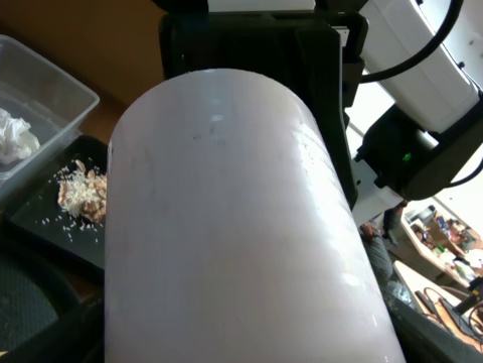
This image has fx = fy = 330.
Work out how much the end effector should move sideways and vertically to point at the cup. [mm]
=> right by 1 and up by 36
